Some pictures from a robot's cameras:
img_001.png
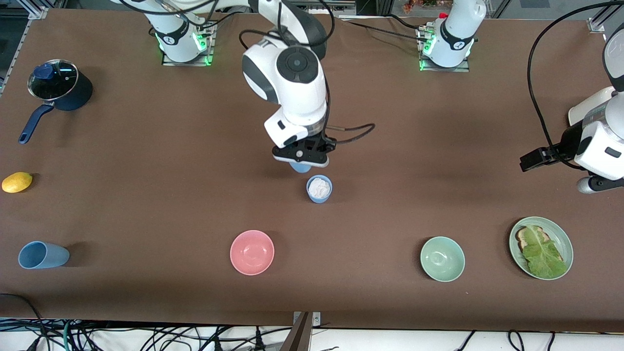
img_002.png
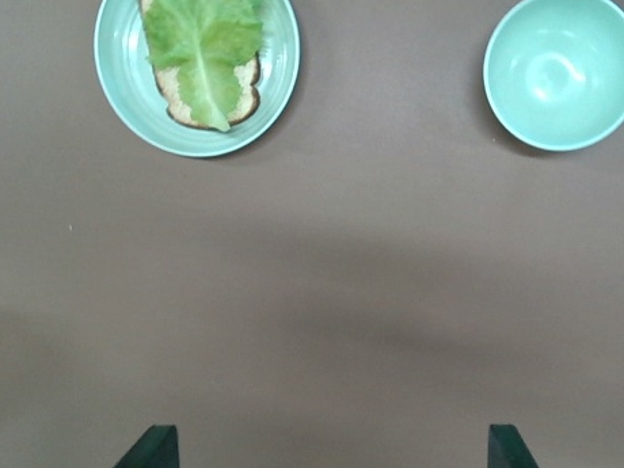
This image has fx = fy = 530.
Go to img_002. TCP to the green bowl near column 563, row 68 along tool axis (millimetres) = 336
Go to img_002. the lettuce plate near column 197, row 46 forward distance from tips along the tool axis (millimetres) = 335
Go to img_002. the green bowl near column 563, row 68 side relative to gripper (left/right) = right
